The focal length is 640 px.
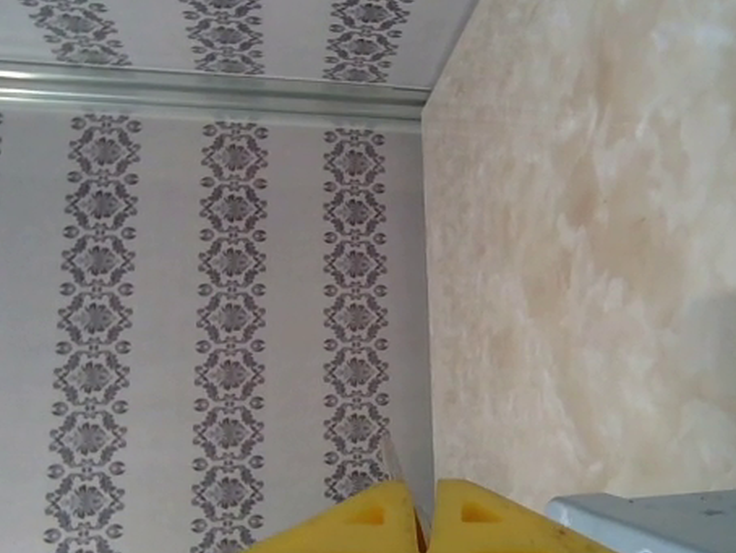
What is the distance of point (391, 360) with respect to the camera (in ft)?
2.31

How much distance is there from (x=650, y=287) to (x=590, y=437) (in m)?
0.09

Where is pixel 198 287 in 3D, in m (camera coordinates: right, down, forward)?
(-0.178, 0.012, 0.692)

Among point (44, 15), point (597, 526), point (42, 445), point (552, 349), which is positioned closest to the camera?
point (597, 526)

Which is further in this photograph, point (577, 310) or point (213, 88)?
point (213, 88)

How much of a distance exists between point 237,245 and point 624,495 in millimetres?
517

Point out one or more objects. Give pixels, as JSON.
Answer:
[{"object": "thin pale silvery metal key", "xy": [394, 464]}]

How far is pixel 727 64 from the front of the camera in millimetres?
208

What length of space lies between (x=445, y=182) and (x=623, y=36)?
319 mm

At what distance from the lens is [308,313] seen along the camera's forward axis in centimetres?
70.3

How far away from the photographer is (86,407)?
65.7cm

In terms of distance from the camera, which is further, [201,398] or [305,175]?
[305,175]

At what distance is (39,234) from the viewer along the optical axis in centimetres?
68.0

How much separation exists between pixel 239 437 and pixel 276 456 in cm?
4.3

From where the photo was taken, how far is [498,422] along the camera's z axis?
442mm

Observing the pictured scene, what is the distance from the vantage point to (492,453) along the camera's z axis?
45.4 centimetres

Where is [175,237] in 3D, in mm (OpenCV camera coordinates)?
(-203, -41, 698)

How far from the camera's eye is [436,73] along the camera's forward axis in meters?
0.69
